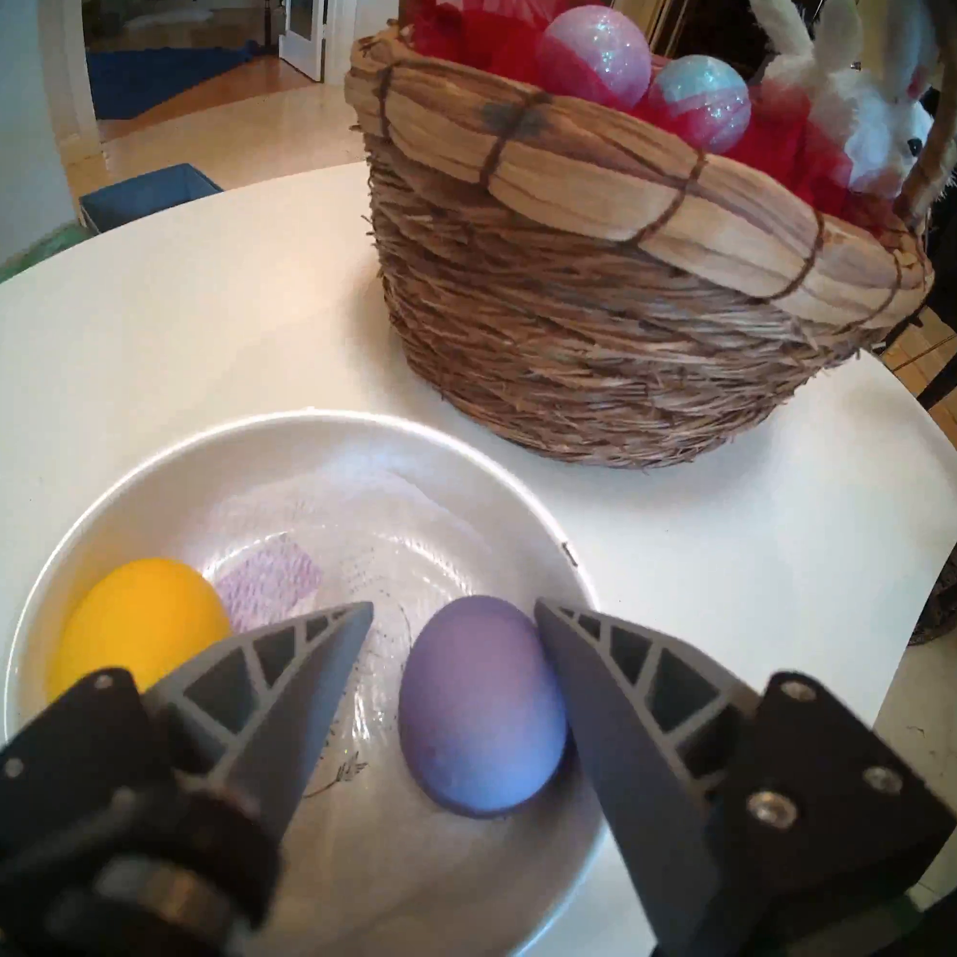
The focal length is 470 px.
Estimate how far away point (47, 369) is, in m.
0.185
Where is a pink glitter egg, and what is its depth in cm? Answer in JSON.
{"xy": [592, 54], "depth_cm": 12.5}
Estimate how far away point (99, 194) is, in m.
1.052
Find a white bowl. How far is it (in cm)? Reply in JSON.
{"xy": [408, 520], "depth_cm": 14.7}
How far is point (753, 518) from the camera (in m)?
0.209
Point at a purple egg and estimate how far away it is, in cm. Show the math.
Position in the image: (481, 709)
Edge pixels: (446, 605), (508, 810)
Span in the image = √((508 - 446)² + (810 - 605)²) = 214 px
Real span ≈ 4.9 cm
Distance from the camera = focal length × real span / span in the image = 470 × 4.9 / 214 = 10.8 cm
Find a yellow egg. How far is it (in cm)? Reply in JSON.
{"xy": [151, 613], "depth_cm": 9.9}
